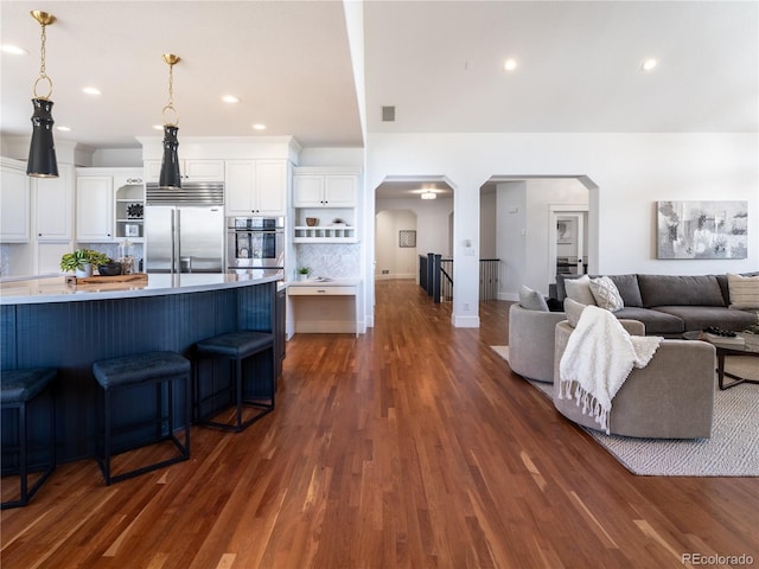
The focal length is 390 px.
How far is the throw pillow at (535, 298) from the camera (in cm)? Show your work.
Opposite edges: (519, 295), (547, 304)
Actual size ≈ 29.1 cm
Apparent size = √((547 − 519)² + (304 − 295)²) = 29 px
Depth = focal length × actual size ÷ apparent size = 390 × 29.1 ÷ 29 = 391.3 cm
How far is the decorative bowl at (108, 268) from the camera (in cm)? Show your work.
Opposite edges: (97, 268), (121, 268)
Actual size ≈ 18.1 cm
Apparent size = 121 − 97 = 24 px
Depth = focal length × actual size ÷ apparent size = 390 × 18.1 ÷ 24 = 294.1 cm
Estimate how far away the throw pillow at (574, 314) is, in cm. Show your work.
Opposite edges: (583, 303), (570, 326)
Actual size ≈ 20.0 cm
Apparent size = √((583 − 570)² + (326 − 303)²) = 26 px
Depth = focal length × actual size ÷ apparent size = 390 × 20.0 ÷ 26 = 300.0 cm
